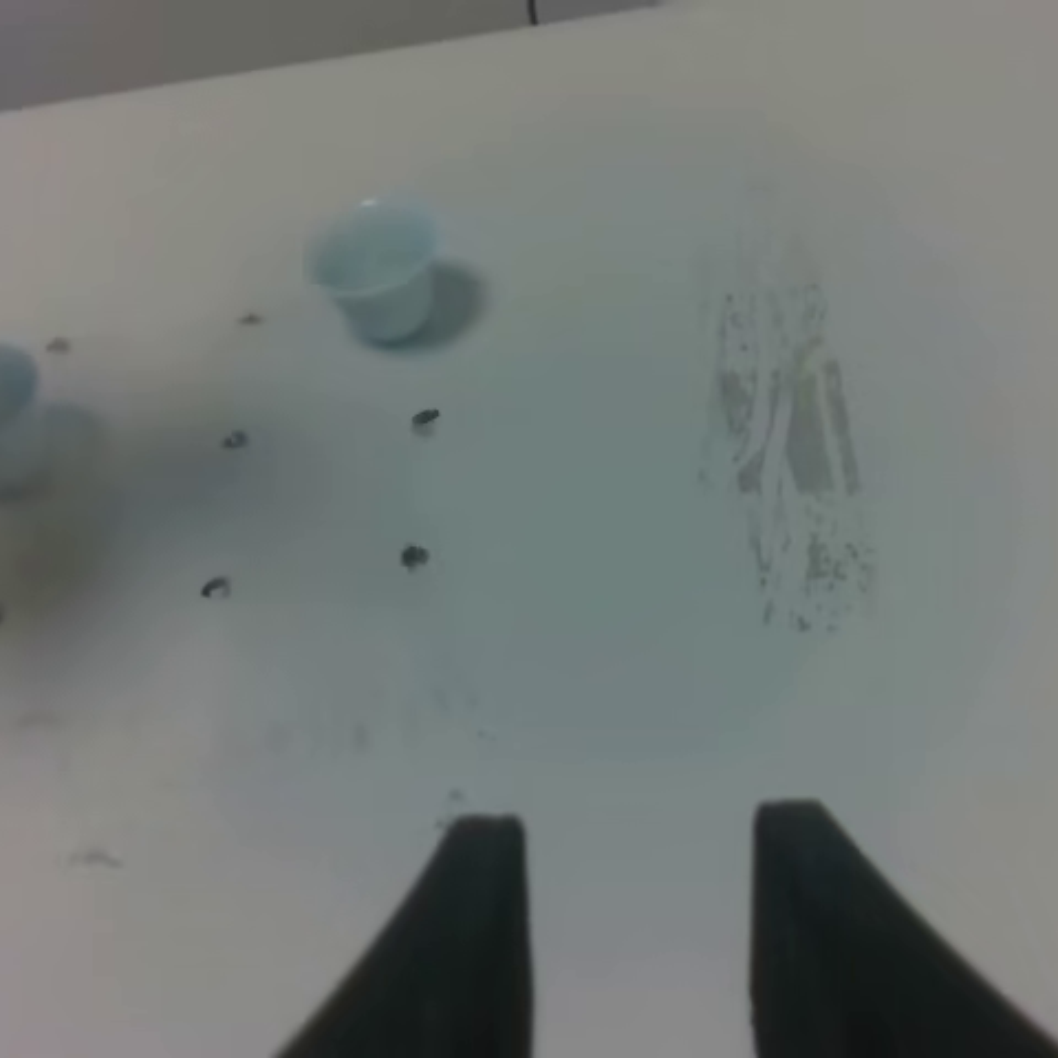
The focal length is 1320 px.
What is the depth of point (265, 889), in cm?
40.1
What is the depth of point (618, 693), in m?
0.424
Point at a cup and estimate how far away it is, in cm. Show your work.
Location: (373, 263)
Edge pixels: (345, 216), (428, 317)
Size in the image = sqrt((428 - 345)^2 + (317 - 216)^2) = 131 px
Actual size: about 5.0 cm
Depth = focal length * actual size / size in the image = 1320 * 5.0 / 131 = 50.4 cm
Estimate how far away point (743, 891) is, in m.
0.375
